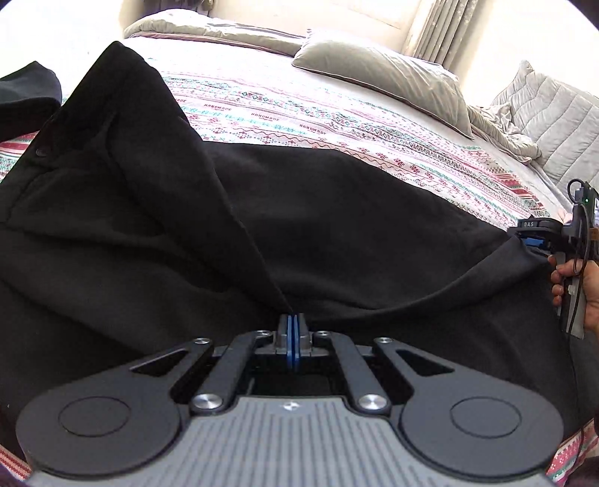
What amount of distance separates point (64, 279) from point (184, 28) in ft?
3.662

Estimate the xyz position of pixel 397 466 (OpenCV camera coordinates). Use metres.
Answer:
(0.020, 0.040, 0.039)

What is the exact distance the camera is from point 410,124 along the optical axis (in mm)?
558

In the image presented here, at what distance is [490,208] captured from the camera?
0.378 m

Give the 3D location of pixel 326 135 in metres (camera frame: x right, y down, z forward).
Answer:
(0.049, -0.168, 0.360)

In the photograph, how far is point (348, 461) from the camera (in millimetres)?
41

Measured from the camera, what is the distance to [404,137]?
0.440 metres

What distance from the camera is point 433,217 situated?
251 mm

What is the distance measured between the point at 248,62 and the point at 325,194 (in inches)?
24.44

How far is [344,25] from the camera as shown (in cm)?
168.8

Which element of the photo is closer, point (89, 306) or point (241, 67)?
point (89, 306)

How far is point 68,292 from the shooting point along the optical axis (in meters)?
0.124

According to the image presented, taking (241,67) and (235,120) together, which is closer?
(235,120)

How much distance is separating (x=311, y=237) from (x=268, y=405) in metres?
0.147

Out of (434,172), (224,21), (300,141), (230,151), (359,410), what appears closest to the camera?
(359,410)

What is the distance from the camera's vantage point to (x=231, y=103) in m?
0.348

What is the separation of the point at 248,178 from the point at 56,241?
0.510 feet

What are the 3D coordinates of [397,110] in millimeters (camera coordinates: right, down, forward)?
(278, -380, 621)

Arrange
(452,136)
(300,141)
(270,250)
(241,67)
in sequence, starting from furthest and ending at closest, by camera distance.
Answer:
1. (452,136)
2. (241,67)
3. (300,141)
4. (270,250)

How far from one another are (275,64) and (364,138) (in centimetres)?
47.2

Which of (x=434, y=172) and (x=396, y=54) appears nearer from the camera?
(x=434, y=172)

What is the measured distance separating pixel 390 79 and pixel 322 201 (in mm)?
744

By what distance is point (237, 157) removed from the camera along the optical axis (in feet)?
0.752
